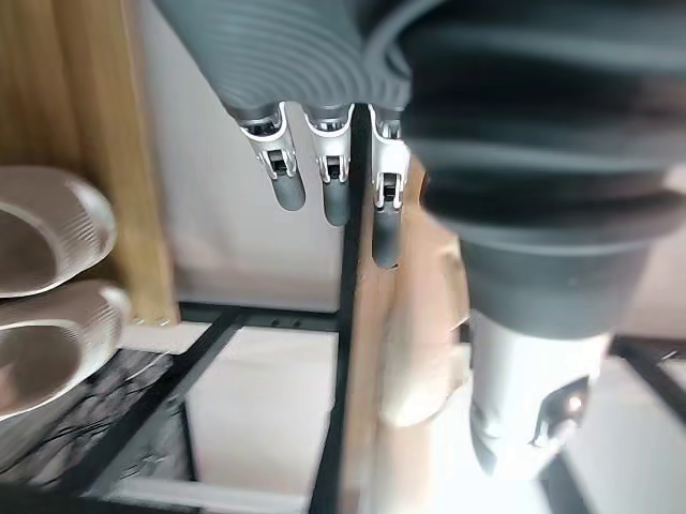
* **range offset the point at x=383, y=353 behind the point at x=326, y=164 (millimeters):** 33
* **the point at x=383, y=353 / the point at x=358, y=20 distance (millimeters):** 143
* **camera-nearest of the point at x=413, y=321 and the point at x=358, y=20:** point at x=358, y=20
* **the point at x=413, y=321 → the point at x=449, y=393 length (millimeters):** 45
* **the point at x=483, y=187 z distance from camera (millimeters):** 53
